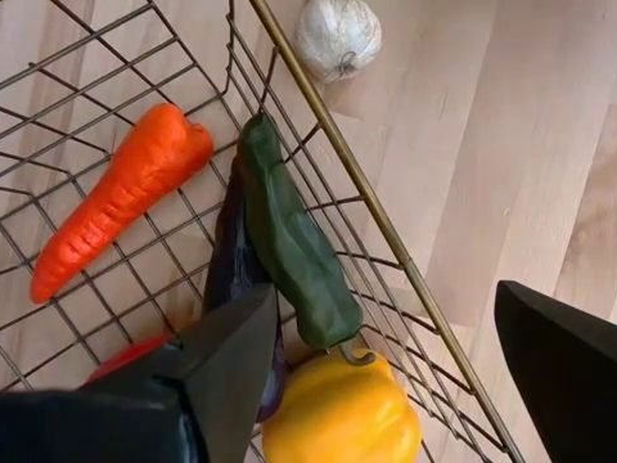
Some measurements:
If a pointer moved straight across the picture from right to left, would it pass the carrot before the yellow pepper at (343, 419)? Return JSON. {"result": "no"}
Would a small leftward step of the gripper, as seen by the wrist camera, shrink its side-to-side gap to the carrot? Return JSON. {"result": "yes"}
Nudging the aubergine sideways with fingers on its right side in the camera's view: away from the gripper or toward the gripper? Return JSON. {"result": "away from the gripper"}
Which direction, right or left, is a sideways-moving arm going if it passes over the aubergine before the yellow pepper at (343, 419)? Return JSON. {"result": "right"}
